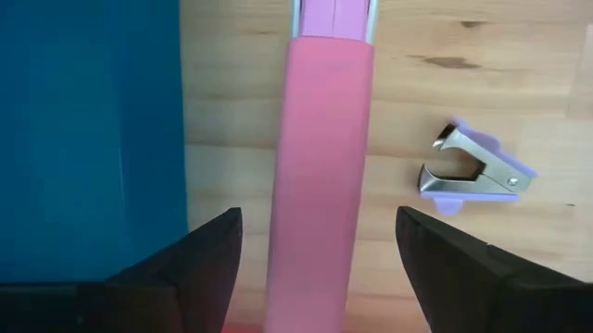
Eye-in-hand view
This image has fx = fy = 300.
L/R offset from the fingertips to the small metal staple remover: 0.094 m right.
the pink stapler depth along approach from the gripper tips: 0.013 m.
